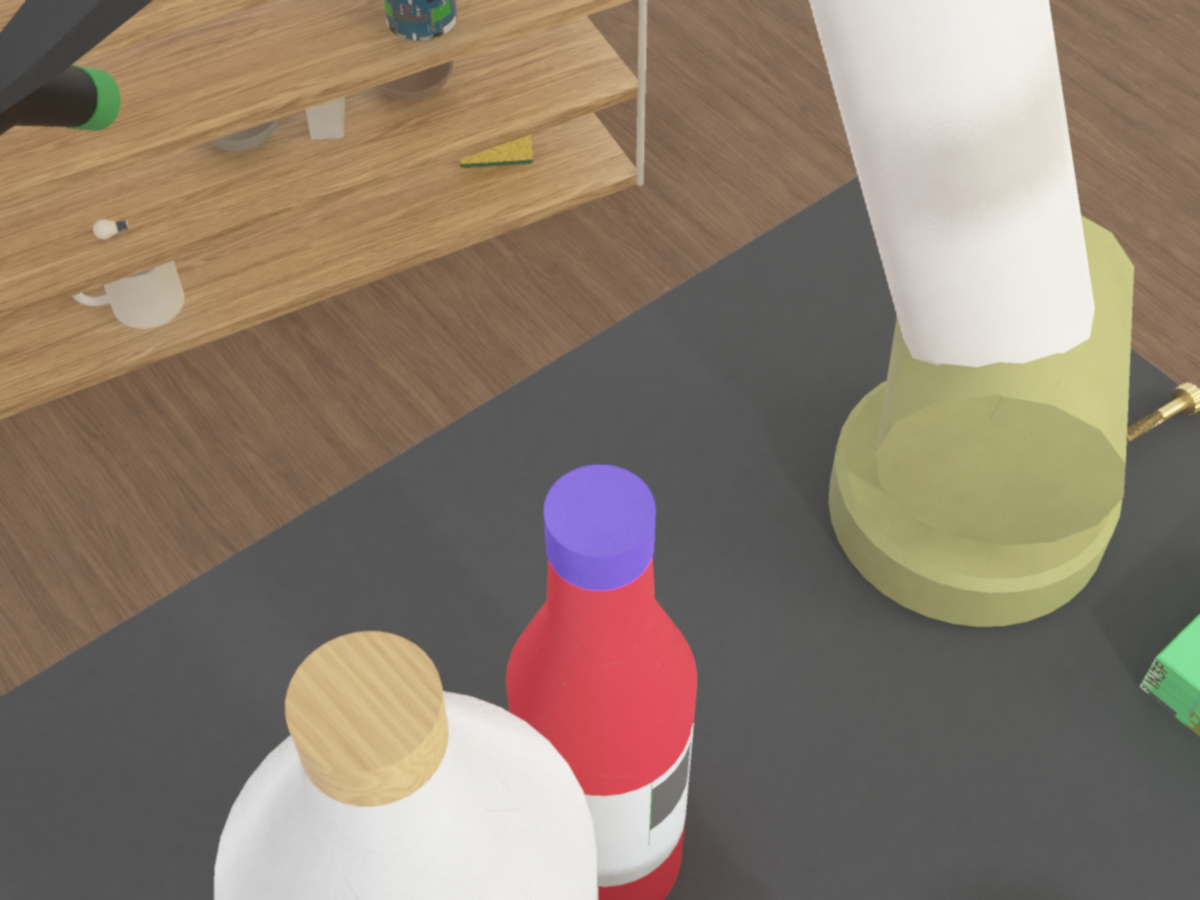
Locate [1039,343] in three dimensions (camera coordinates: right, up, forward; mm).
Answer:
(157, 38, 571)

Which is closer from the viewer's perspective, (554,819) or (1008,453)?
(554,819)

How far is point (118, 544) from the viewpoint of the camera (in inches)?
63.88

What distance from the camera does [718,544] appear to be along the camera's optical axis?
0.697m

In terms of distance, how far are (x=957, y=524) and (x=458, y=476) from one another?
0.224 meters

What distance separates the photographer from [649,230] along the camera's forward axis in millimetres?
1882

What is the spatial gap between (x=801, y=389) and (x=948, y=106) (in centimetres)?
27.1

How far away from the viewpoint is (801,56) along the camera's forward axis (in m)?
2.067

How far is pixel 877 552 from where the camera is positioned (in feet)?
2.171

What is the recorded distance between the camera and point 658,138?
1976 millimetres

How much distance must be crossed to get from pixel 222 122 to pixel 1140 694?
3.848ft

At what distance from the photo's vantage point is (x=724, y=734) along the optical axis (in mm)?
643

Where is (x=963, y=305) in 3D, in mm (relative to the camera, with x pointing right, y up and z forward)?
(126, 50, 554)

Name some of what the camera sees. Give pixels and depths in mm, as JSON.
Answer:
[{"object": "bottle", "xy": [611, 678], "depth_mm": 466}]

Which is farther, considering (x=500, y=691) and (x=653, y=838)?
(x=500, y=691)

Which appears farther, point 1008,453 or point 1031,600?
point 1031,600

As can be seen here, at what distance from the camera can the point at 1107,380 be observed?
1.917 feet

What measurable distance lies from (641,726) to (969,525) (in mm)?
207
